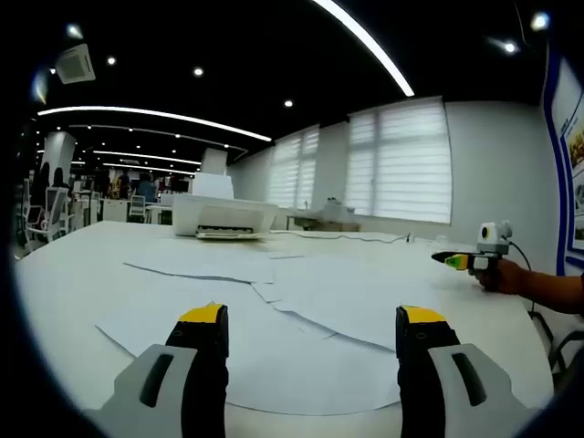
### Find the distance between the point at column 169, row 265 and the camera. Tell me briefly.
The point at column 169, row 265 sits 285 millimeters from the camera.

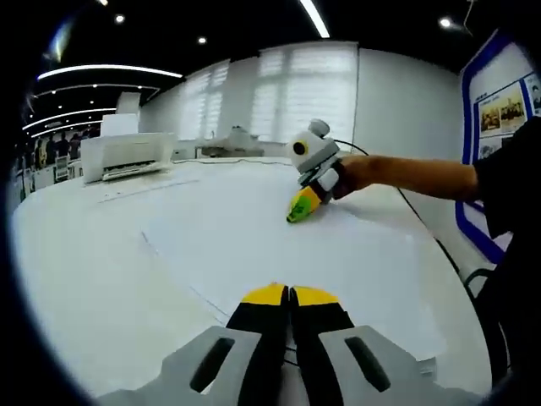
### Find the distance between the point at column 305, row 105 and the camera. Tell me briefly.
The point at column 305, row 105 sits 2255 millimeters from the camera.

